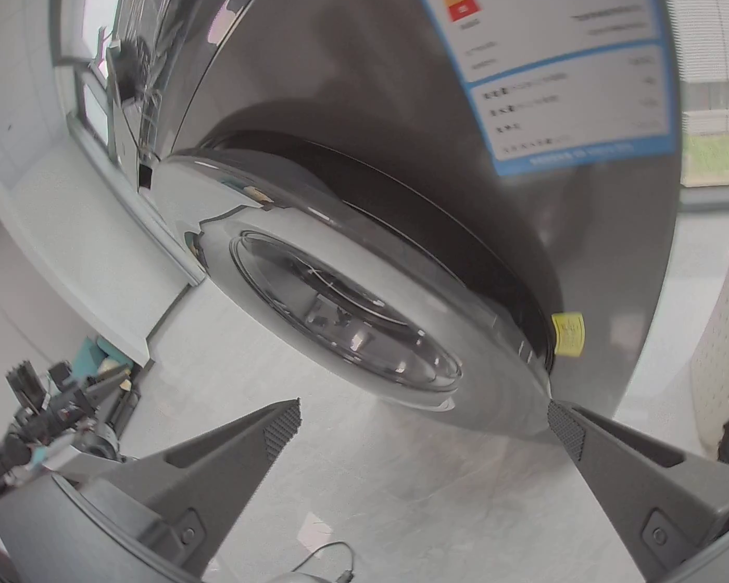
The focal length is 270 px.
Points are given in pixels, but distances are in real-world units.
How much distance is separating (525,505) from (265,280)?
62.2 cm

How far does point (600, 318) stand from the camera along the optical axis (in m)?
0.117

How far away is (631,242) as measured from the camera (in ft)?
0.249

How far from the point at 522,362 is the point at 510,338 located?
0.016m

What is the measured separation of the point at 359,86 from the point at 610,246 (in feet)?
0.401

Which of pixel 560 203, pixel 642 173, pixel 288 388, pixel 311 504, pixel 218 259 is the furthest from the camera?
pixel 288 388

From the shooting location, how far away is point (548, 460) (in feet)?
1.382

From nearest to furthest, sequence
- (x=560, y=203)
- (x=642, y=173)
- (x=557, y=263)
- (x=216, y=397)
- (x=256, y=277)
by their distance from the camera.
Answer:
1. (x=642, y=173)
2. (x=560, y=203)
3. (x=557, y=263)
4. (x=256, y=277)
5. (x=216, y=397)

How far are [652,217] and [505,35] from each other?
0.084 metres

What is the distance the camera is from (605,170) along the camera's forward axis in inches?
2.49

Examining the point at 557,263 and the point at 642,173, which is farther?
the point at 557,263

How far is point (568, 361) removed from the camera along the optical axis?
6.52 inches

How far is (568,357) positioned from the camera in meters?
0.161

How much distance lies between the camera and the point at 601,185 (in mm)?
68

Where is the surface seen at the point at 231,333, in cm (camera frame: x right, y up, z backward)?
(-75.4, -24.3, -150.2)

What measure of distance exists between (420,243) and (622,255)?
90 millimetres

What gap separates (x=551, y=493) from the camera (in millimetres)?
378

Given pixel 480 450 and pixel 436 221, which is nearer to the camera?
pixel 436 221

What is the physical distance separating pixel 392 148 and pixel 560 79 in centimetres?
6.9

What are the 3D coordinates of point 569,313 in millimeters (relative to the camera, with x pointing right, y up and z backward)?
(115, -15, -127)

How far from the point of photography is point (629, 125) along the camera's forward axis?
4.8cm

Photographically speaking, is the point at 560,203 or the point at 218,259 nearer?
the point at 560,203

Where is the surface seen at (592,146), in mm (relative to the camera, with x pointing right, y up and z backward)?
(72, 47, -60)
